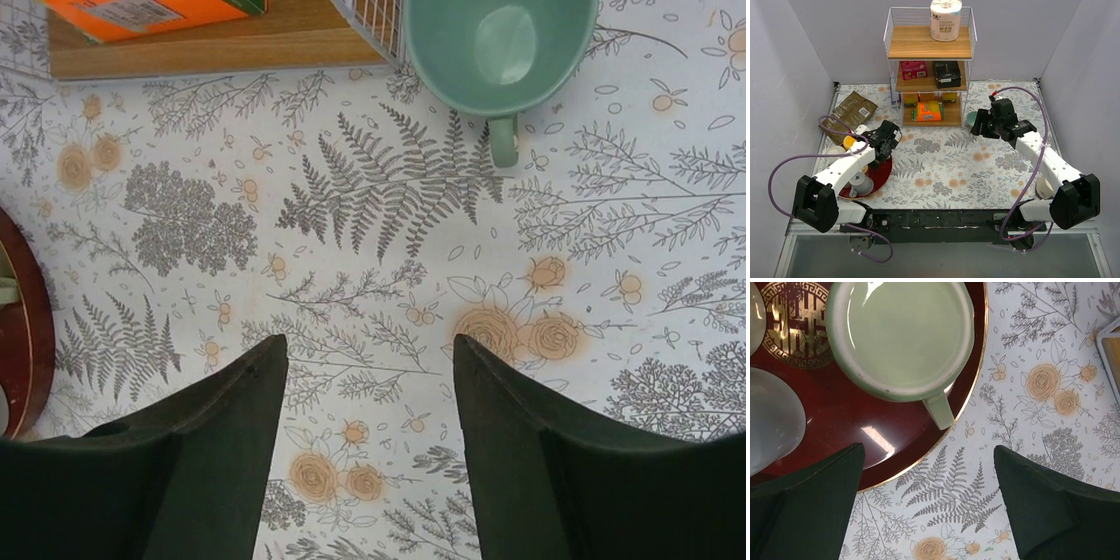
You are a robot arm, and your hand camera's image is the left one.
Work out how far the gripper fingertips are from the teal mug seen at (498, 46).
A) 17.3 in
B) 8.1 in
B) 8.1 in
